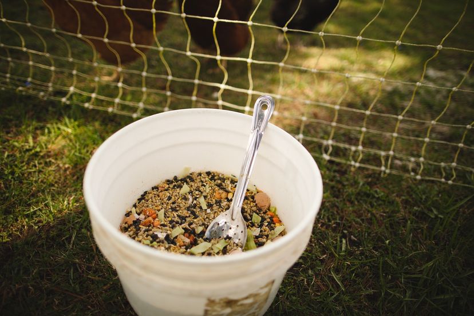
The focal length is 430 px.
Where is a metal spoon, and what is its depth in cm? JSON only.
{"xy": [234, 212], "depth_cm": 62.6}
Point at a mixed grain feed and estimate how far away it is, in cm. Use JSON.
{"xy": [196, 212], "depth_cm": 68.8}
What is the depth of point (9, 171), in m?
0.807
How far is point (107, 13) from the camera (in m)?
0.895
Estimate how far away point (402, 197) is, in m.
0.858
